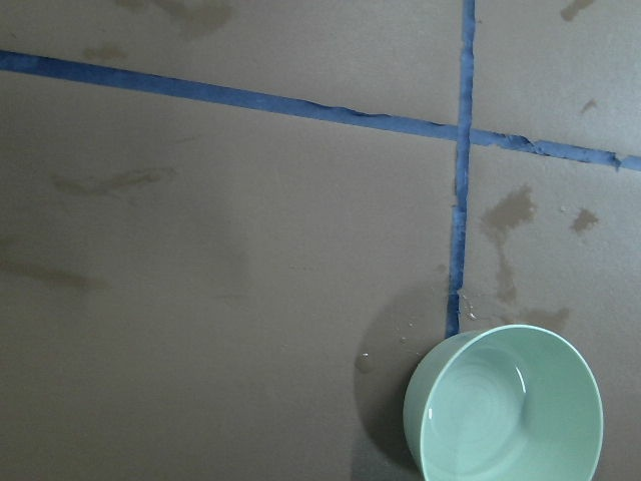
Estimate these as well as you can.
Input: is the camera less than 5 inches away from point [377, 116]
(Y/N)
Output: N
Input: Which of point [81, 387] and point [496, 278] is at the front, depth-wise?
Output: It looks like point [81, 387] is nearer.
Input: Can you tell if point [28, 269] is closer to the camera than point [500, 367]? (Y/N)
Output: Y
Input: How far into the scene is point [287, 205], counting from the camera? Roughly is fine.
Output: 11 inches, roughly.
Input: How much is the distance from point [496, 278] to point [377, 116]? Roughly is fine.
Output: About 5 inches apart.
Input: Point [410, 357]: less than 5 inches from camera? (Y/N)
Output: N
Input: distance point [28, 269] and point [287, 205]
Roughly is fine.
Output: I'd say 5 inches.
